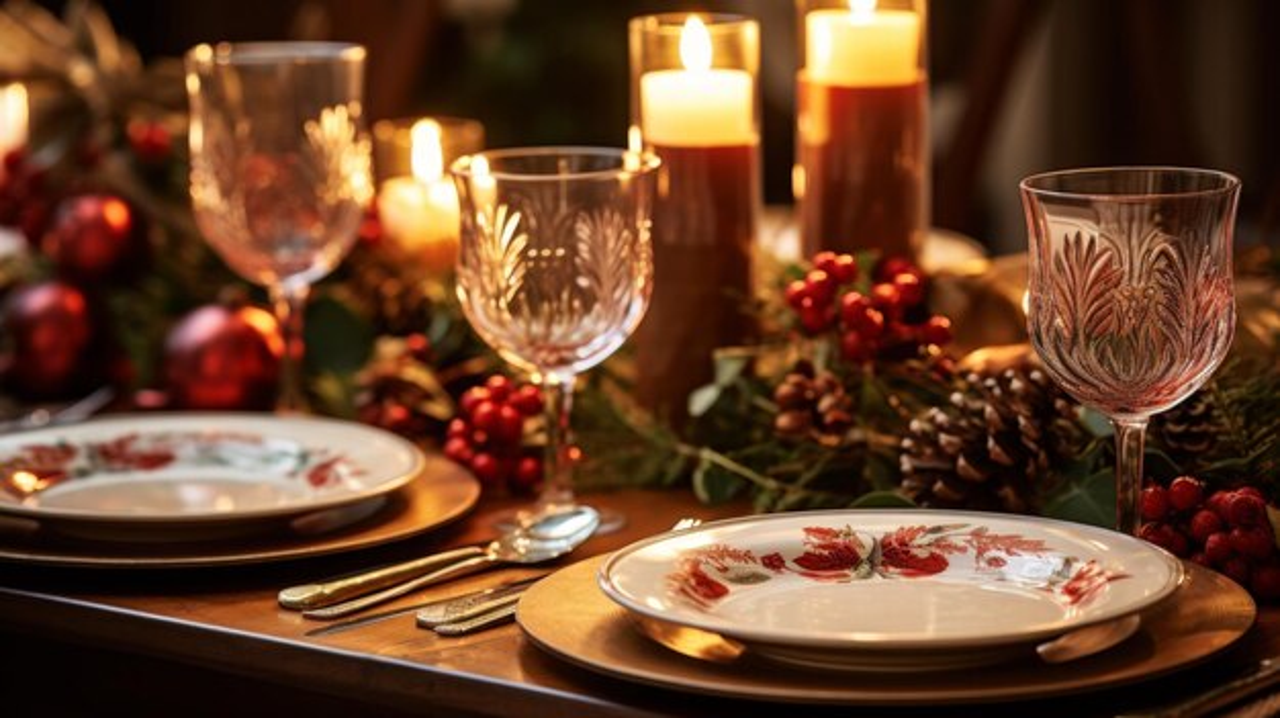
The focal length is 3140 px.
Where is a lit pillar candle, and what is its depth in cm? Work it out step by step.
Location: (696, 195)
Edge pixels: (679, 420), (700, 19)
Size in pixels = √((700 − 679)² + (420 − 19)²) = 402 px
Actual size ≈ 22.0 cm
Depth = focal length × actual size ÷ size in pixels = 3140 × 22.0 ÷ 402 = 171.8 cm
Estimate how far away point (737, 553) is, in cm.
140.6
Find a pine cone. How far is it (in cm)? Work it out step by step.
Location: (990, 442)
Edge pixels: (902, 489), (1070, 401)
Size in pixels = √((1070 − 902)² + (489 − 401)²) = 190 px
Actual size ≈ 9.1 cm
Depth = focal length × actual size ÷ size in pixels = 3140 × 9.1 ÷ 190 = 150.4 cm
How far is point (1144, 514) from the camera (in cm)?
144.6
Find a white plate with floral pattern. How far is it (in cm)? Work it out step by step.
Location: (890, 584)
Edge pixels: (600, 584), (1180, 579)
Size in pixels = √((1180 − 600)² + (584 − 579)²) = 580 px
Actual size ≈ 25.3 cm
Depth = focal length × actual size ÷ size in pixels = 3140 × 25.3 ÷ 580 = 137.0 cm
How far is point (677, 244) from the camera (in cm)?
172.2
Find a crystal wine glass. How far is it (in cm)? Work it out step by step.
Location: (555, 271)
Edge pixels: (555, 148), (555, 508)
Size in pixels = 508 − 148 = 360 px
Actual size ≈ 17.8 cm
Depth = focal length × actual size ÷ size in pixels = 3140 × 17.8 ÷ 360 = 155.3 cm
